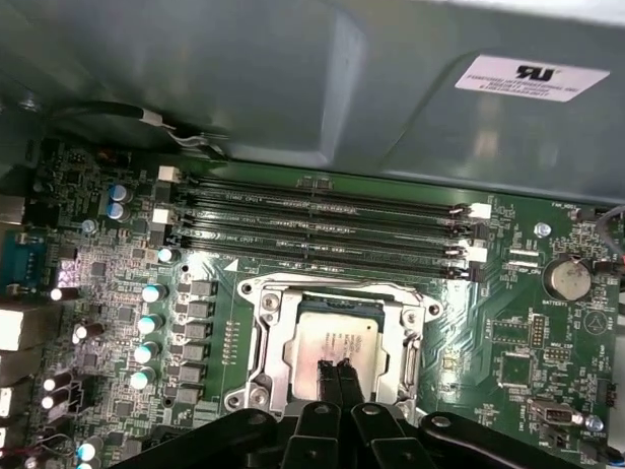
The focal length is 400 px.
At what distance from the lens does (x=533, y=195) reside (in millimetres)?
208

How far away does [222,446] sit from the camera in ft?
0.301

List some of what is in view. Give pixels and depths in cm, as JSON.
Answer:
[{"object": "cpu", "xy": [332, 347], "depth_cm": 19.3}]

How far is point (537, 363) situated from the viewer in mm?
202

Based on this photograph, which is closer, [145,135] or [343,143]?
[343,143]

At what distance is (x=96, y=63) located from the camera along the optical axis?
127mm

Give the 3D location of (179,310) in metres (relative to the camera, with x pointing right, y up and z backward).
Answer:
(-0.067, -0.038, -0.201)

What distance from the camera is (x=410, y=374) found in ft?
0.639

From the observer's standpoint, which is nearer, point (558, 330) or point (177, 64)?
point (177, 64)

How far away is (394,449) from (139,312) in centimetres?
15.6

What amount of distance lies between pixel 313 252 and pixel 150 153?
0.098 metres

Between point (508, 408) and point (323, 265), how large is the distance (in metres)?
0.120

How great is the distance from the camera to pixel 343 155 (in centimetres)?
18.2

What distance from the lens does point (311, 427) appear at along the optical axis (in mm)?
99

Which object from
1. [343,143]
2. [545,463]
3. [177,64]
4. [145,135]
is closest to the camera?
[545,463]

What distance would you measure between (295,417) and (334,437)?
0.017 meters

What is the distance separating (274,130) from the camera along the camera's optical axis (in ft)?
0.564

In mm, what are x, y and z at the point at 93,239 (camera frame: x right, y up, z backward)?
(-111, -2, -204)
